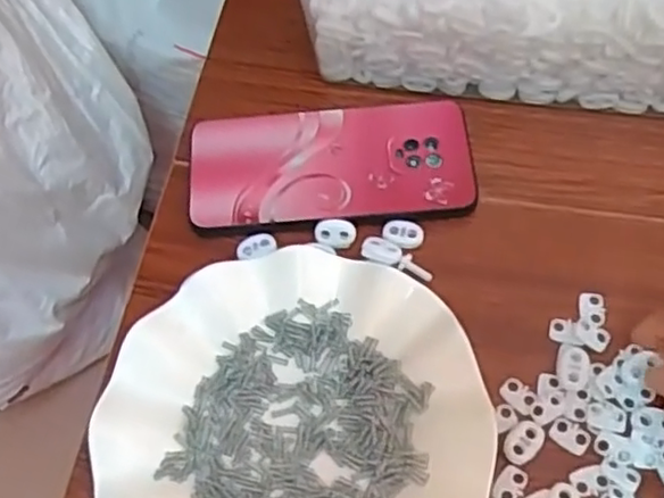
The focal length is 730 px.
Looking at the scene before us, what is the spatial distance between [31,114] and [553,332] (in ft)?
1.547

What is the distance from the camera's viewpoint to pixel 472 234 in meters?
0.414

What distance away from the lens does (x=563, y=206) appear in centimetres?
41.9

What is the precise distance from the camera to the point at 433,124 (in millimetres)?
435

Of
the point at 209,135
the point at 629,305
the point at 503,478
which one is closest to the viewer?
the point at 503,478

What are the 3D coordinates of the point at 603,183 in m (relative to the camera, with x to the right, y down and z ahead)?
(0.158, -0.038, 0.426)

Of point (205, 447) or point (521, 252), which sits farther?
point (521, 252)

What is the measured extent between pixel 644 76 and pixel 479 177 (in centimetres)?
10.6

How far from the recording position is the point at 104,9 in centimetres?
76.2

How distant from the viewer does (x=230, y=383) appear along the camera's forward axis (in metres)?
0.372

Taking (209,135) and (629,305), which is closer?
(629,305)

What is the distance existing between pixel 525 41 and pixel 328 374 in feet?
0.695

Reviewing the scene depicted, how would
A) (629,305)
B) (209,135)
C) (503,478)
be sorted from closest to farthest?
(503,478) → (629,305) → (209,135)

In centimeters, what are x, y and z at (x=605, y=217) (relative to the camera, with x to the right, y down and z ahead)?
(15.5, -1.8, 41.4)

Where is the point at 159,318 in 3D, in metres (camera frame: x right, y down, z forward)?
(-0.089, 0.036, 0.376)

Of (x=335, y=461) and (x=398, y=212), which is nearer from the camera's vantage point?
(x=335, y=461)

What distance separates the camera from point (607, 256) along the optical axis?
0.403m

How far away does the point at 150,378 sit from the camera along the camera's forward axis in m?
0.367

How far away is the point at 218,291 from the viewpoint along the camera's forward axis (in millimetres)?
384

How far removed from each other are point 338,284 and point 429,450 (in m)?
0.096

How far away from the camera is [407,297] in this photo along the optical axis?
37.7 centimetres

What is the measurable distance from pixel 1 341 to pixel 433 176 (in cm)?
48.5

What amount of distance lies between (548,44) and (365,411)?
0.223 metres
